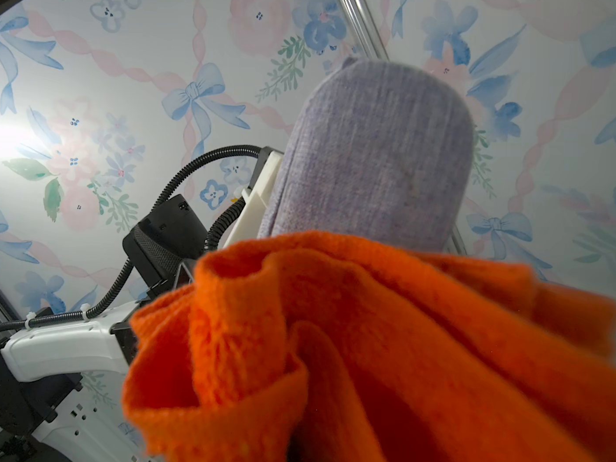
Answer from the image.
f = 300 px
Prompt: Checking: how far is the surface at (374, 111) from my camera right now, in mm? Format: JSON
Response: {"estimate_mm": 99}

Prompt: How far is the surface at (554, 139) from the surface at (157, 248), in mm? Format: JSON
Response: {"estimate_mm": 602}

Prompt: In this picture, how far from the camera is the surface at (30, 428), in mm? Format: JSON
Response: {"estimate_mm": 302}

